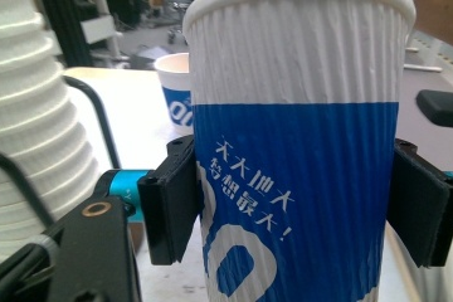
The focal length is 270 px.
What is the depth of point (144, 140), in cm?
35.5
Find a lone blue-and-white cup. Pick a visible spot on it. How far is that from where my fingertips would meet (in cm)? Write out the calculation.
Where the fingertips would meet: at (286, 168), depth: about 11.4 cm
Lone blue-and-white cup: at (175, 88), depth: about 32.2 cm
Forward = object depth - fingertip depth = 32.2 - 11.4 = 20.8 cm
Right of the fingertips: about -11.3 cm
Down from the fingertips: about -8.1 cm
Straight-line distance = sqrt(forward^2 + right^2 + down^2) = sqrt(20.8^2 + (-11.3)^2 + (-8.1)^2) = 25.0 cm
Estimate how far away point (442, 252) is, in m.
0.07
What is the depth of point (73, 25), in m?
1.12
